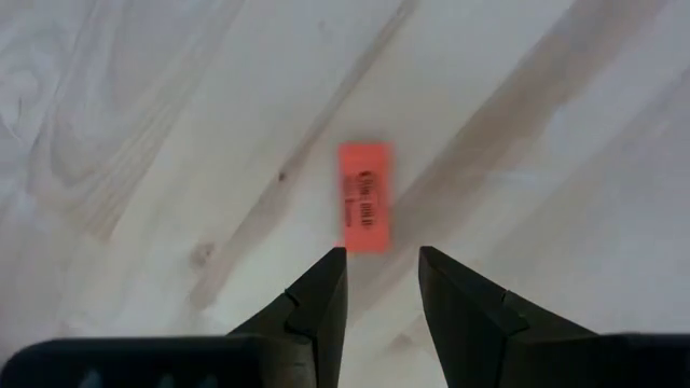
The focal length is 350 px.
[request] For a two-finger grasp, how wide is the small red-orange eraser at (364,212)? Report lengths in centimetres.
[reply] Roughly 2.0 centimetres
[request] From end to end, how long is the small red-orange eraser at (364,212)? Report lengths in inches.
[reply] Roughly 1.9 inches
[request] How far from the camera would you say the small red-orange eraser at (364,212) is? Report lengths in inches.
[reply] Roughly 5.7 inches
